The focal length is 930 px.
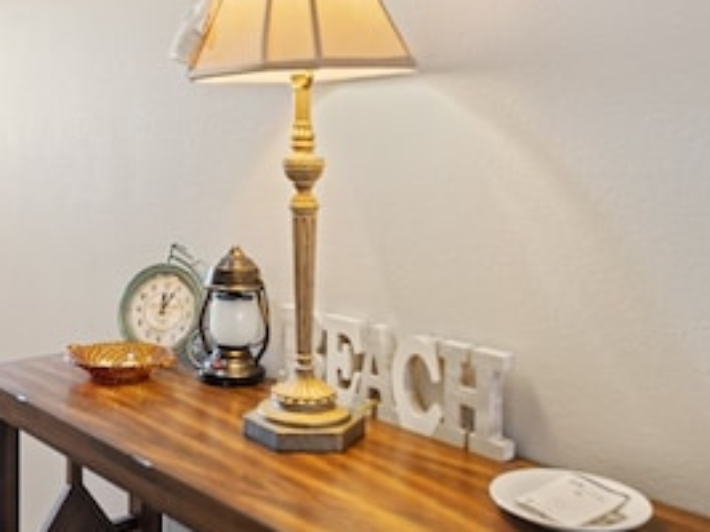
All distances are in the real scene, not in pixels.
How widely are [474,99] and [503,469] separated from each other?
48 centimetres

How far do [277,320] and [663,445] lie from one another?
0.68m

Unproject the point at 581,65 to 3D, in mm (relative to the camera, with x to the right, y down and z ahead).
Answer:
(274, -249, 1169)

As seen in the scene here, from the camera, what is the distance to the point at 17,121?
7.44 feet

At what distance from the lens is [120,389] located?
1.50 metres

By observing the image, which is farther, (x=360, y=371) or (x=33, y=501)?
(x=33, y=501)

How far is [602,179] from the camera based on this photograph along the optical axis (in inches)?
46.0

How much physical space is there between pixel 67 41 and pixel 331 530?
1470mm

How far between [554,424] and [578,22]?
50 centimetres

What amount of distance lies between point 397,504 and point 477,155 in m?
0.48

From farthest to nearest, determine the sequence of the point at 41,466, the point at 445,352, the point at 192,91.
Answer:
the point at 41,466 → the point at 192,91 → the point at 445,352

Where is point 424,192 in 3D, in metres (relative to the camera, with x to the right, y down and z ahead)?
(0.10, -0.11, 1.37)

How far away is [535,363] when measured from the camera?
1255 mm

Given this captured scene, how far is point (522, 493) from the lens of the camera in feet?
3.56

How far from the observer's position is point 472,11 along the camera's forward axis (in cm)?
127

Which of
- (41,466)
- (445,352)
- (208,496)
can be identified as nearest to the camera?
(208,496)

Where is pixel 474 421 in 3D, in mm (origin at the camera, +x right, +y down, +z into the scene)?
(149, 197, 1275)

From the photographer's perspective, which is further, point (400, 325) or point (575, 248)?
point (400, 325)

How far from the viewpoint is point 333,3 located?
44.3 inches

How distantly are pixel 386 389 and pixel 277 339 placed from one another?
313 millimetres

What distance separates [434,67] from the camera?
133 cm

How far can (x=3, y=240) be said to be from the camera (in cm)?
236
